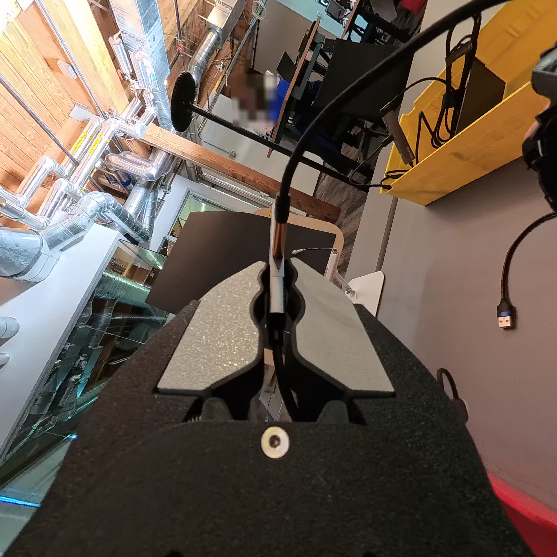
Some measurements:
1. Let me know the depth of pixel (6, 24). Answer in metres.
1.65
2. Say the depth of pixel (41, 260). Answer in metres.
2.20
3. From where this photo was taken, how far away is pixel (24, 186) (metres)?
2.11
